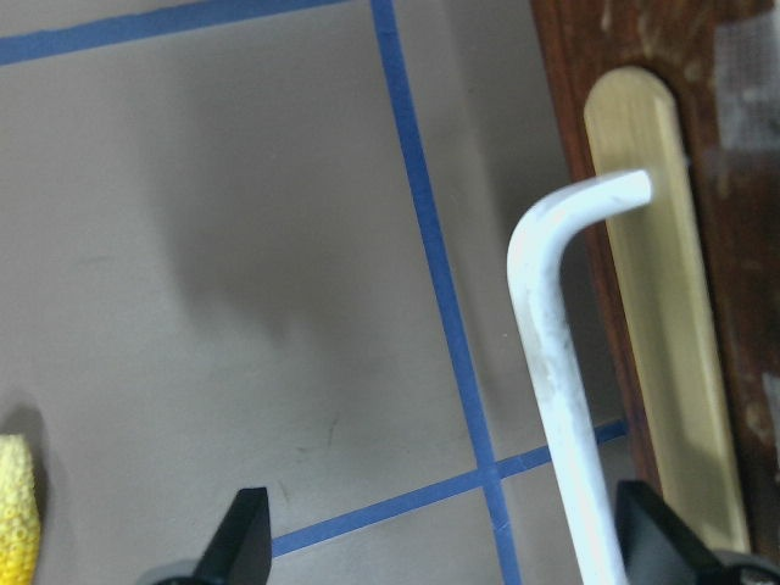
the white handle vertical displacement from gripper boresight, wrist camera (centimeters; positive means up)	+8.2
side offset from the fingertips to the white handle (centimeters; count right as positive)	+3.6
